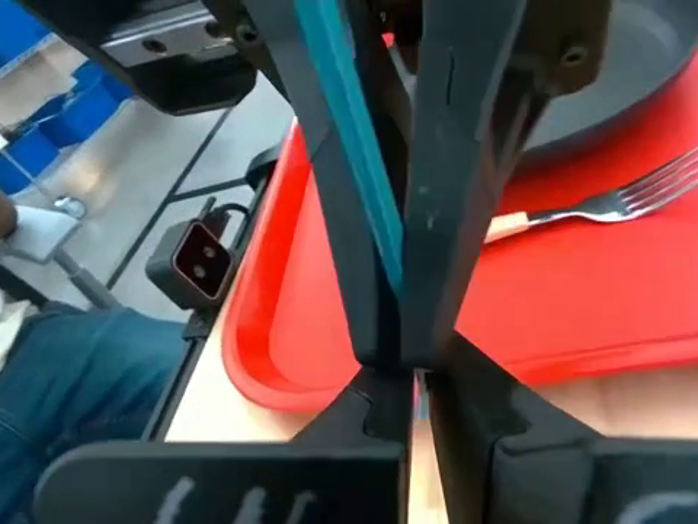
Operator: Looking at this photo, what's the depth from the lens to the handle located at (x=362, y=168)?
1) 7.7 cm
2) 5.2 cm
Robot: 1
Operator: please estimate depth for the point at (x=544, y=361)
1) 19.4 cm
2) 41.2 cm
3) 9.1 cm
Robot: 1
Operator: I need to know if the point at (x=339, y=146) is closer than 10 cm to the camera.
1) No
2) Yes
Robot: 2
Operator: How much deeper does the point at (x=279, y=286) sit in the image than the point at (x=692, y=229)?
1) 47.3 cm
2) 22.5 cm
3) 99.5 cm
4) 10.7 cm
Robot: 4
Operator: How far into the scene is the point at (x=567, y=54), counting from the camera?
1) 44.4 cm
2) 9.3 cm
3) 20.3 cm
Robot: 2
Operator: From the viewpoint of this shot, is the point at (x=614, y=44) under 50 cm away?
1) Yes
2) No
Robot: 1
